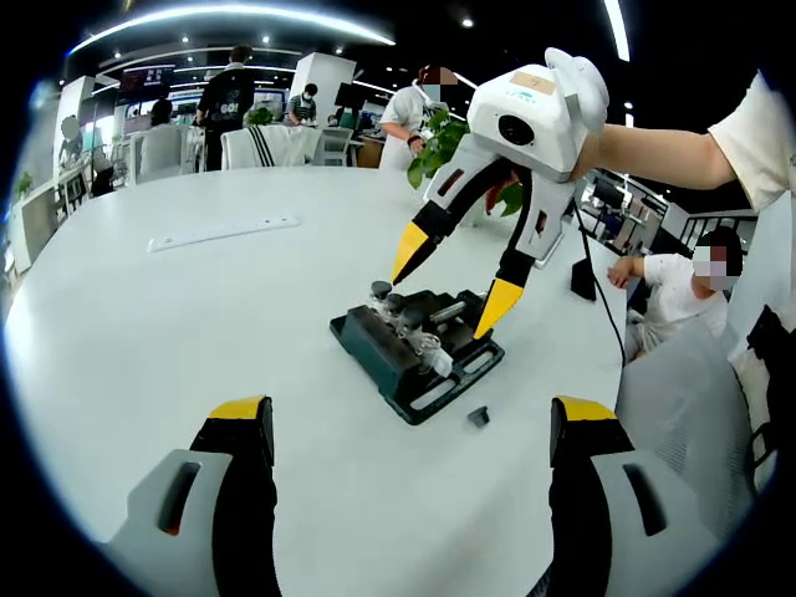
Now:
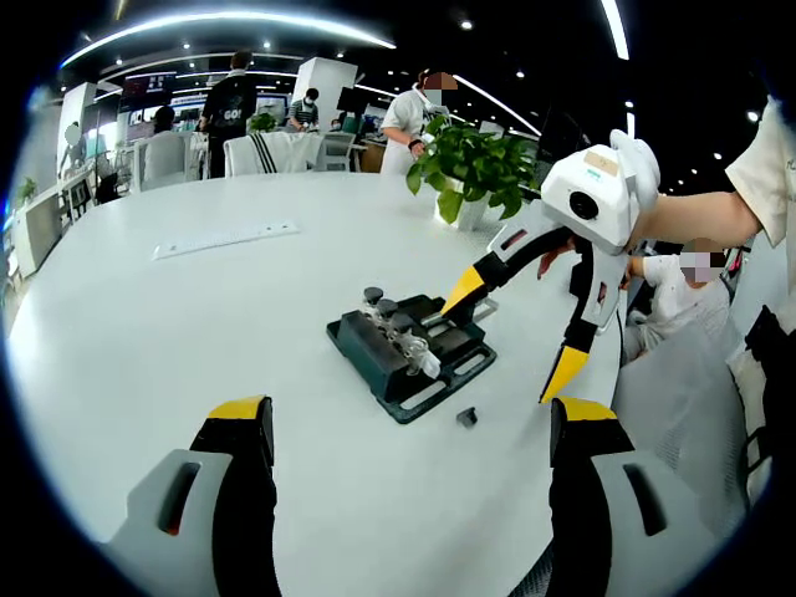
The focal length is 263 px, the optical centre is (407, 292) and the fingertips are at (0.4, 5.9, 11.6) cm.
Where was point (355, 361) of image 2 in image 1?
[361, 359]
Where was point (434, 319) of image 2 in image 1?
[443, 315]
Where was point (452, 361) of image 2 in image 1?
[461, 358]
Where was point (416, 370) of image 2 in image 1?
[426, 368]
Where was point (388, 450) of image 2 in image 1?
[394, 451]
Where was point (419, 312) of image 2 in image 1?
[427, 308]
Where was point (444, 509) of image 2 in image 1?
[449, 510]
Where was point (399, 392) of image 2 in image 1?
[409, 391]
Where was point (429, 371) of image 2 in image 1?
[441, 369]
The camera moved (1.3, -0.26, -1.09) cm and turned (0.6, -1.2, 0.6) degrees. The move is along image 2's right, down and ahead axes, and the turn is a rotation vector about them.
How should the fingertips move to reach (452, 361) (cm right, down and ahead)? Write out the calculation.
In image 1: (461, 358)
Lens distortion: small
Corrected for the turn = (461, 358) rotated by (-0.6, 1.2, -0.6) degrees = (468, 361)
Disparity in x = 468 - 452 = 16 px
Pixels from centre = 468 - 407 = 61 px
Depth = (focal length * move right - pixels from centre * move ahead) / disparity = (263 * 1.3 - 61 * (-1.09)) / 16 = (341.9 - (-66.49)) / 16 = 408.39 / 16 = 25.5 cm
Right of the camera: about 4.4 cm
Down from the camera: about 6.9 cm
Offset = (right, down, depth) - fingertips = (4.4, 6.9, 25.5) - (0.4, 5.9, 11.6) = (4.0, 1.0, 13.9) cm
Is that point where the fingertips would close? no
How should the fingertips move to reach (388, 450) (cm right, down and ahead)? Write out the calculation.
In image 1: (394, 451)
Lens distortion: too large to triangulate
Depth by eye: about 17.5 cm
Right of the camera: about -1.5 cm
Down from the camera: about 12.2 cm
Offset = (right, down, depth) - fingertips = (-1.5, 12.2, 17.5) - (0.4, 5.9, 11.6) = (-1.9, 6.3, 5.9) cm
Is that point where the fingertips would close? no
